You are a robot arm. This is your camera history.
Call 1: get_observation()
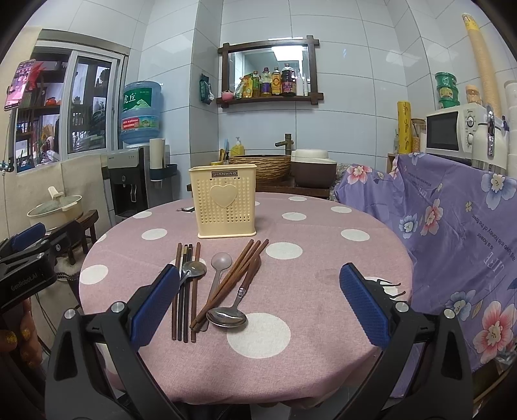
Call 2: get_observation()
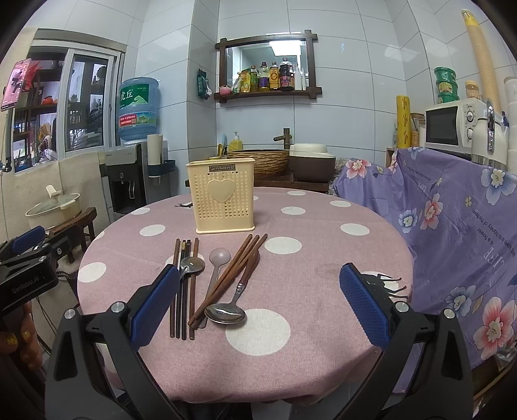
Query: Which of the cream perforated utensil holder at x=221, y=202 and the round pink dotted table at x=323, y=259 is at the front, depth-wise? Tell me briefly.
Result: Looks like the round pink dotted table.
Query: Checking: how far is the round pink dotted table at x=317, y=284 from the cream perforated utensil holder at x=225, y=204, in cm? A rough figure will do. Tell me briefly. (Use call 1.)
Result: The distance is about 25 cm.
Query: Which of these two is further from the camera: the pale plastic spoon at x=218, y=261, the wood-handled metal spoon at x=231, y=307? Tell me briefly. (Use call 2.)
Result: Farther: the pale plastic spoon
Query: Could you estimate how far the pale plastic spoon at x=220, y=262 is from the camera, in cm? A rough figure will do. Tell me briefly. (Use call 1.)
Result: I'd estimate 32 cm.
